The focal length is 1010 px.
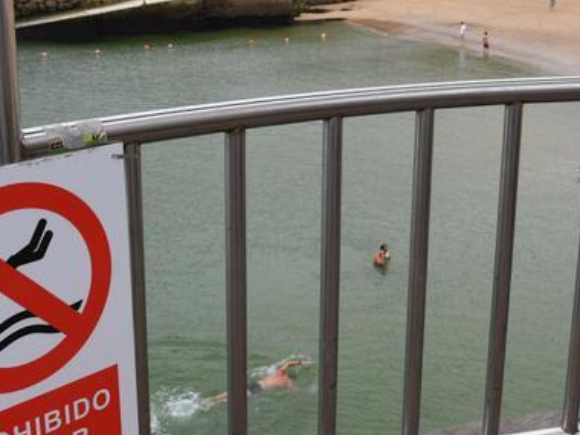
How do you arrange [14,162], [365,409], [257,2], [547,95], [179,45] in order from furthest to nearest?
[257,2] > [179,45] > [365,409] > [547,95] > [14,162]

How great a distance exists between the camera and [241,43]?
3712 cm

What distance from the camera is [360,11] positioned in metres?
43.6

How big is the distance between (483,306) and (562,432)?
937 centimetres

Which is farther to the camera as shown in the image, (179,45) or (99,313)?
(179,45)

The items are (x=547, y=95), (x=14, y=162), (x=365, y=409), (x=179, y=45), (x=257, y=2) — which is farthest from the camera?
(x=257, y=2)

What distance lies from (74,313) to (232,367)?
14.6 inches

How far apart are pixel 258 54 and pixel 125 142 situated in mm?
33600

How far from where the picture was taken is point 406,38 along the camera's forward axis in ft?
114

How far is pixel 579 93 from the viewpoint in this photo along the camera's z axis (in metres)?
1.82

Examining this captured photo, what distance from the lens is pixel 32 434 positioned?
56.2 inches

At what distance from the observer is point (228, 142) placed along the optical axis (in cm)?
156

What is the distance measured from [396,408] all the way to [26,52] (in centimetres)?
766

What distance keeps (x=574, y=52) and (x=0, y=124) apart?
31.3 m

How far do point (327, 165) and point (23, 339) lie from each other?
566mm

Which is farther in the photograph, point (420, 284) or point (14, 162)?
point (420, 284)

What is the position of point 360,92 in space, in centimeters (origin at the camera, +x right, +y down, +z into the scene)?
(12, -21, 165)

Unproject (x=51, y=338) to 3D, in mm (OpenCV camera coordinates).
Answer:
(-322, 162, 1397)

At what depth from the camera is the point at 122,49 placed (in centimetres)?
3004

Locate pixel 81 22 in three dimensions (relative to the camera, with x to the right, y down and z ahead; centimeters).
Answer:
(-105, -99, 510)

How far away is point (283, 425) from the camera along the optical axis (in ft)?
28.1

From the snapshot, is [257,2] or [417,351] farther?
[257,2]

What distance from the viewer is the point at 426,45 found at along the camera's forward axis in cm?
3310
